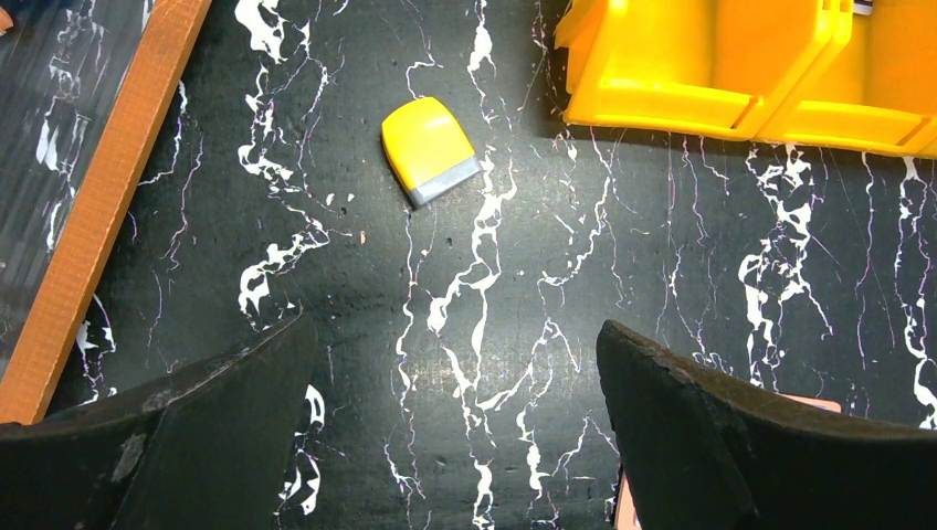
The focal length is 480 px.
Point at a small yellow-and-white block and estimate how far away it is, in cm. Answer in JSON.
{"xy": [429, 149], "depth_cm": 26.2}
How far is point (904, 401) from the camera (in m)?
0.352
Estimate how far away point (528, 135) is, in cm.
29.4
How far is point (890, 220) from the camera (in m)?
0.344
